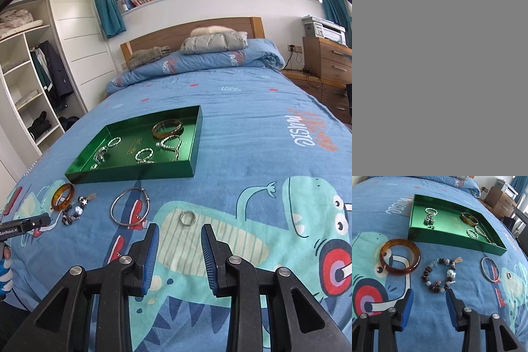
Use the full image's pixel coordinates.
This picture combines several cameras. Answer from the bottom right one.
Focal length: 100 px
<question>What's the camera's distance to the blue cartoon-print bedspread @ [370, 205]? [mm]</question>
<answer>roughly 229 millimeters</answer>
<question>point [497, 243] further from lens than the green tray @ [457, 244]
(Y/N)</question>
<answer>Y</answer>
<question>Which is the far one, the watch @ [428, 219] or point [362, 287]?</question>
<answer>the watch @ [428, 219]</answer>
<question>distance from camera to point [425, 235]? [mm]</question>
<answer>roughly 187 millimeters</answer>
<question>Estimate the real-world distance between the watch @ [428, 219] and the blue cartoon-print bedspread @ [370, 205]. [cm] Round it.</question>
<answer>roughly 22 centimeters</answer>
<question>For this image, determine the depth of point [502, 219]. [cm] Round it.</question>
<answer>roughly 156 centimeters</answer>
